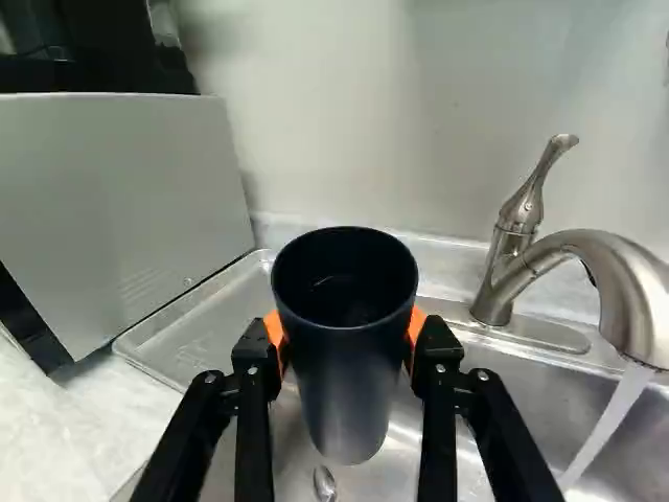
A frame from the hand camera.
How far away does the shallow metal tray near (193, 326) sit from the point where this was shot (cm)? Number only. 40.1
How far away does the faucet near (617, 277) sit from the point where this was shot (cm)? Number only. 15.4
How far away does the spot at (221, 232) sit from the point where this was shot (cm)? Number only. 47.8
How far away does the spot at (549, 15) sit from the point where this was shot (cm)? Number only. 29.3
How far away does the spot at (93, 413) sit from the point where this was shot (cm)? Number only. 27.8
